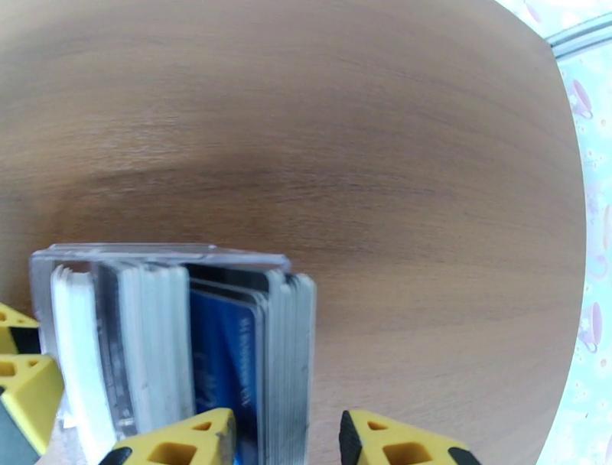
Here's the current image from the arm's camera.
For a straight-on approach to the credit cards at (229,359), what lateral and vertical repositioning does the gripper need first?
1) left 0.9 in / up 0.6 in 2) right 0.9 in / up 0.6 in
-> 1) left 0.9 in / up 0.6 in
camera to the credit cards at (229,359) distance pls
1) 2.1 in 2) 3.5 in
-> 2) 3.5 in
